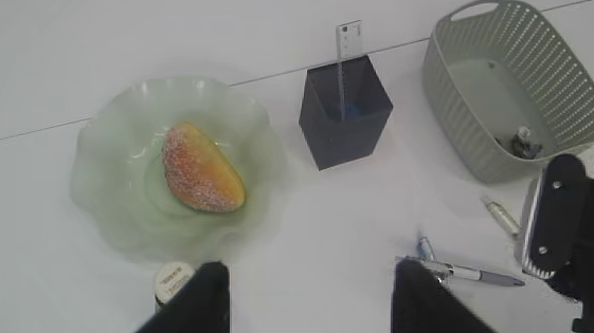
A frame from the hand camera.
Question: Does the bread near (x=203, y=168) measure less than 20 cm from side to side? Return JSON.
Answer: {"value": true}

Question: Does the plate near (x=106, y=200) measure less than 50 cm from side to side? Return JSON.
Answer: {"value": true}

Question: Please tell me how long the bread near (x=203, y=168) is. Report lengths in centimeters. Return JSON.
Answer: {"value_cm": 10.6}

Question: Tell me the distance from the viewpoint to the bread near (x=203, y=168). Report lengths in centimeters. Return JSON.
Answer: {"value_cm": 53.9}

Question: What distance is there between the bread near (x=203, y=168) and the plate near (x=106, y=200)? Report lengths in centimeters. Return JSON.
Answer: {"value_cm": 11.0}

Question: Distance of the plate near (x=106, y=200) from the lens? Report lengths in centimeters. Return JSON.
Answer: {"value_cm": 55.0}

